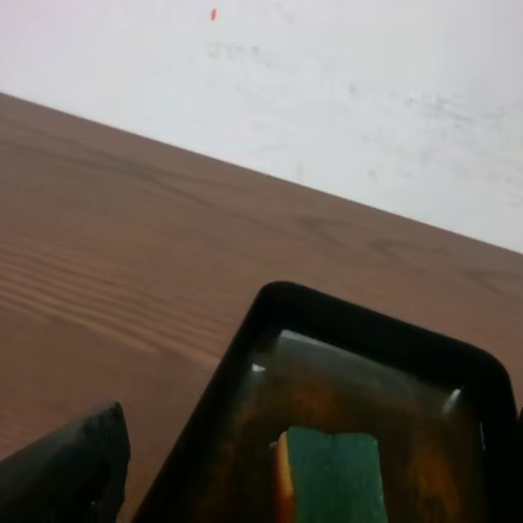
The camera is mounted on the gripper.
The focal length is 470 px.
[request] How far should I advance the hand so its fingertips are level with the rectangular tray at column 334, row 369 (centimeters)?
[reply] 20.3 centimeters
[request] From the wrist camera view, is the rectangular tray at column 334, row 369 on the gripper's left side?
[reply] no
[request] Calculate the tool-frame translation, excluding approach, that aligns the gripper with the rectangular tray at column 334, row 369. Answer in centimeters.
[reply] 1.0 centimeters right, then 14.9 centimeters down
